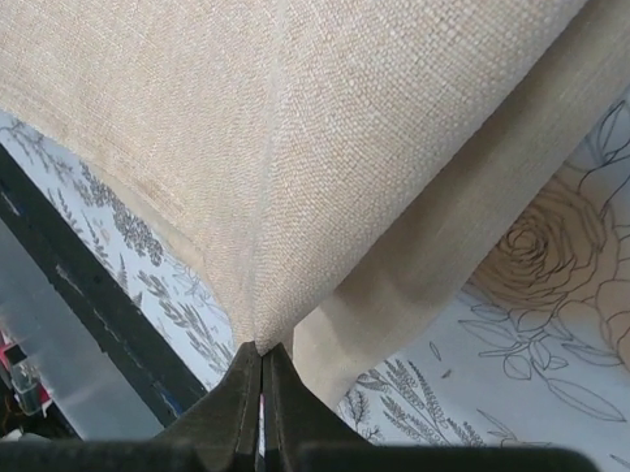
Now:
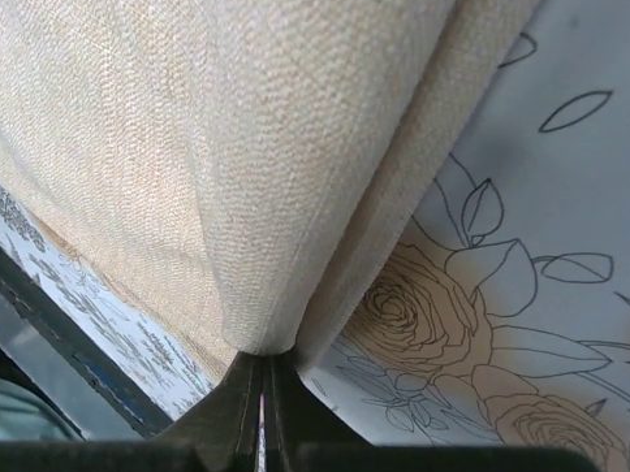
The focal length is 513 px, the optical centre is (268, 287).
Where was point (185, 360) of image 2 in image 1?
hidden
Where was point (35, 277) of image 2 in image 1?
[137, 297]
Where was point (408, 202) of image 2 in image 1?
[554, 129]
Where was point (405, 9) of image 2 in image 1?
out of view
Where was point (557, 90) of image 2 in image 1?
out of view
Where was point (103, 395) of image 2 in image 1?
hidden
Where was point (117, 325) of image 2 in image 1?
[218, 333]
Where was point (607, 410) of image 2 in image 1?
out of view
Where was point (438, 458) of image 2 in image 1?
on the gripper
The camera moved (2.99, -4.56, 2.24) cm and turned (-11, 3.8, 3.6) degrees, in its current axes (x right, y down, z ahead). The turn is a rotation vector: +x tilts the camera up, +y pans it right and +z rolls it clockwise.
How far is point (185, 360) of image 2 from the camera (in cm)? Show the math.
Match in image 1: hidden, so can't triangulate
Depth by eye ≈ 22.4 cm
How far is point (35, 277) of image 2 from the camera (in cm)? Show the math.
Match in image 1: (137, 297)
Lens distortion: small
Corrected for the turn = (137, 297) rotated by (11, -3.8, -3.6) degrees = (96, 207)
Disparity in y = 207 - 277 = -70 px
Pixels from centre = 207 - 287 = -80 px
Depth = (focal length × move down - pixels from centre × move ahead) / disparity = (513 × (-4.56) - (-80) × 2.24) / (-70) = (-2339.28 - (-179.2)) / (-70) = -2160.08 / (-70) = 30.9 cm
